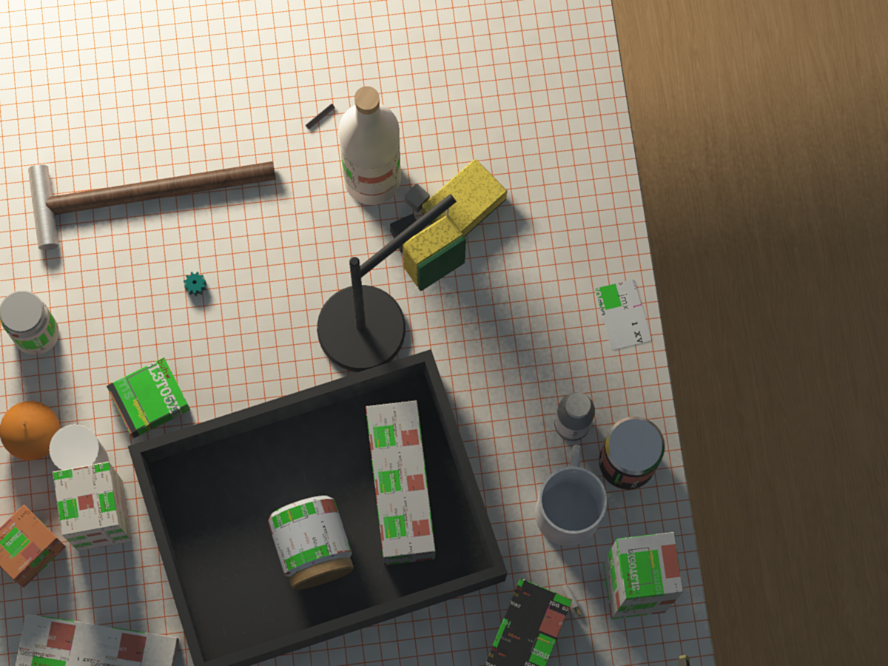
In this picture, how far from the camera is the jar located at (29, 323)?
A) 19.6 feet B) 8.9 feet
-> B)
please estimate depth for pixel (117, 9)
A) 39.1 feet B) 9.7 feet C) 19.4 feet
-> B)
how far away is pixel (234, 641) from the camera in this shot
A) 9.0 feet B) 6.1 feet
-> A)
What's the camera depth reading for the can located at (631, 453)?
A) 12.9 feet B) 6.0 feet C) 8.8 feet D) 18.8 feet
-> C)
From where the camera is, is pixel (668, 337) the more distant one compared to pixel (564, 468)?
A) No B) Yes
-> B)
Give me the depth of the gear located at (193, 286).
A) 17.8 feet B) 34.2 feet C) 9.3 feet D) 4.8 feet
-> C)
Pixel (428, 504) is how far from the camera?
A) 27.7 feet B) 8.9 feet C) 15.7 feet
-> B)
